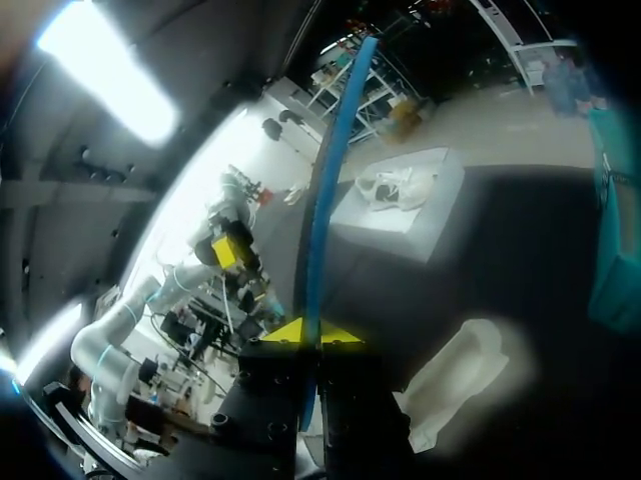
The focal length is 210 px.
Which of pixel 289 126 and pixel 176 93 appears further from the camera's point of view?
pixel 289 126

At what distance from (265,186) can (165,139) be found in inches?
98.05

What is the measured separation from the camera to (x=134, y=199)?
2919 millimetres

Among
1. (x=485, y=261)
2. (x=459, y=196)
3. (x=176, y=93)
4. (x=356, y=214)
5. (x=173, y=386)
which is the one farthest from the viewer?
(x=173, y=386)

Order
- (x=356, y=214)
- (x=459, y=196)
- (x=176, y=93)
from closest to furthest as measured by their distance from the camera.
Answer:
(x=459, y=196)
(x=356, y=214)
(x=176, y=93)

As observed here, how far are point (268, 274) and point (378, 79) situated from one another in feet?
11.107

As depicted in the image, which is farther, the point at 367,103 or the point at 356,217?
the point at 367,103

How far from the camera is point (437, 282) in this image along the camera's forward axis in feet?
1.193

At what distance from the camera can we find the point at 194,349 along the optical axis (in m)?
1.624

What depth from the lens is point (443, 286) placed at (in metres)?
0.346

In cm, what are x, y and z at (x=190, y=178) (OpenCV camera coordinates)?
(-261.4, -136.2, 380.3)

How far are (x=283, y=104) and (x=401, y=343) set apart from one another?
17.372 ft

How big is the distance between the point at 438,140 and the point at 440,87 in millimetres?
1996

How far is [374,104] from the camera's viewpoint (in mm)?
3174

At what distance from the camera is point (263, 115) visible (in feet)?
13.619

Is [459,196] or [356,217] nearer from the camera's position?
[459,196]

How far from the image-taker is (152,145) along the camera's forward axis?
284.6 centimetres

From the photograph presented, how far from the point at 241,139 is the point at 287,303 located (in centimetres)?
438.5

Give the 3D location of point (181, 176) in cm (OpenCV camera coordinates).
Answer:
(-282.0, -141.2, 372.4)

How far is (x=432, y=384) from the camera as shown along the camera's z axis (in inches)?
7.58

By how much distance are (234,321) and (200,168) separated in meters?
3.420

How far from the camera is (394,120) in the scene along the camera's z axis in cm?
255.8

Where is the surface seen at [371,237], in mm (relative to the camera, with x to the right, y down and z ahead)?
(149, -13, 539)
